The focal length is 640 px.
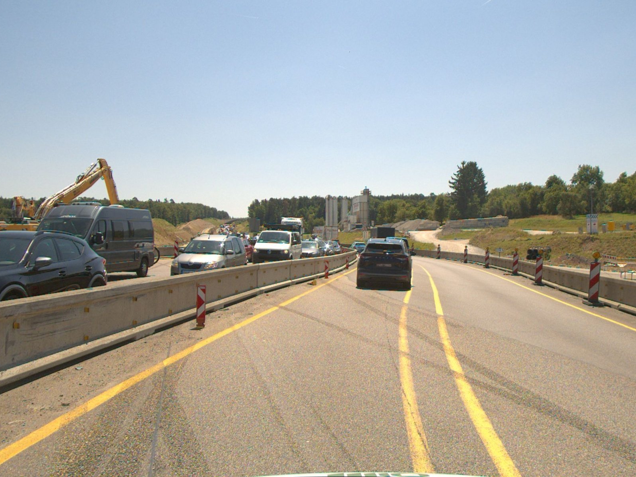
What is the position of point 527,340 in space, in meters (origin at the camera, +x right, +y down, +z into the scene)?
(3.34, 1.55, 10.13)

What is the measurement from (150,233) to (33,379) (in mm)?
18150

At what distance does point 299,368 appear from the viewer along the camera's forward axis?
748 cm

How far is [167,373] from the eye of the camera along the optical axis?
7.20 metres

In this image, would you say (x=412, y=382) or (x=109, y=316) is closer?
(x=412, y=382)

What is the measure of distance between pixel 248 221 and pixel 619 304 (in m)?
63.2

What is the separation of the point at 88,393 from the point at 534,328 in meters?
8.10

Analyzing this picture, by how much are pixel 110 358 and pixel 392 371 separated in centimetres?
348

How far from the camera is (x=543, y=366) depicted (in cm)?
792

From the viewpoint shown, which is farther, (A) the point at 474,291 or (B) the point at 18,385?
(A) the point at 474,291

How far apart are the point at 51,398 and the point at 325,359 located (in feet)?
10.9

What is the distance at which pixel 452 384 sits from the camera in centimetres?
686

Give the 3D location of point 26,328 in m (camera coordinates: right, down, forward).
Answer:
(-2.99, 0.89, 6.73)

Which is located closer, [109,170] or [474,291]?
[474,291]

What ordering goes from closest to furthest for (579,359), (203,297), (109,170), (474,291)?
(579,359)
(203,297)
(474,291)
(109,170)

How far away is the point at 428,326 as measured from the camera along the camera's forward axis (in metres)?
11.5

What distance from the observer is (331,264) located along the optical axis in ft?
96.3

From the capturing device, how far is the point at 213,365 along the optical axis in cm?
767

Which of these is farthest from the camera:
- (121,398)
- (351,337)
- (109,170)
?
(109,170)

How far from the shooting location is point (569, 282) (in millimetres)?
23401

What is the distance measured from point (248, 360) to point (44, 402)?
9.00 ft

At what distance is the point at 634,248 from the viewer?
76092 mm

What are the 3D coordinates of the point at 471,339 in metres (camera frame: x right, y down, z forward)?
(2.43, 1.52, 10.10)
